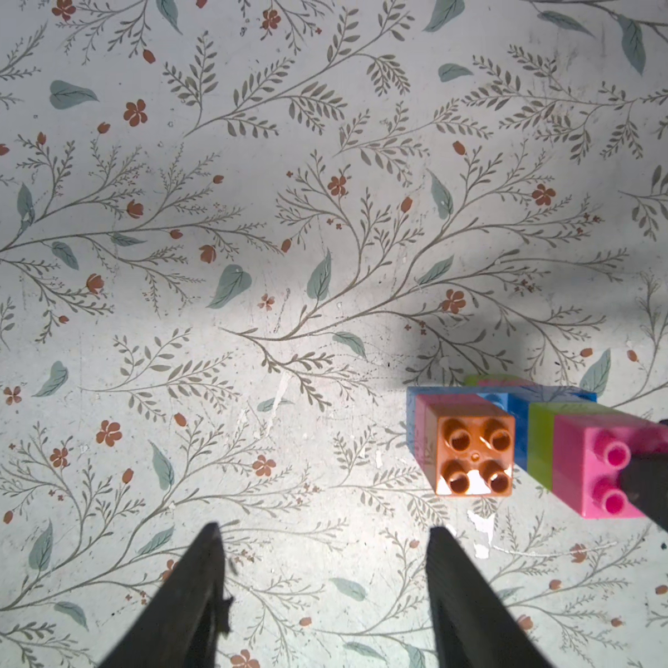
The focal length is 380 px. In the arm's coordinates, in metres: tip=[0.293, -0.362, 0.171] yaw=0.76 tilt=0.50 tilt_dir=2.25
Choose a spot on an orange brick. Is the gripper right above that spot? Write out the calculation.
Orange brick: pixel (474, 456)
Where the gripper would land: (327, 423)
Error right in the image: about 0.058 m
Error up in the image: about 0.006 m (as if seen from straight overhead; perspective puts the point's pixel below the landing spot)
Image right, in the arm's axes = (cos(yaw), sin(yaw)) = (cos(0.76), sin(0.76)) = (0.725, 0.689)
Image up, in the arm's axes = (-sin(yaw), cos(yaw)) = (-0.689, 0.725)
Move = error right * image right + error up * image up = 0.058 * (0.725, 0.689) + 0.006 * (-0.689, 0.725) = (0.038, 0.044) m
Target = tip + move = (0.293, -0.362) + (0.038, 0.044) = (0.331, -0.318) m
Distance to move = sqrt(0.038^2 + 0.044^2) = 0.058 m
Lined up (within 0.02 m)? 0.058 >= 0.02, so no
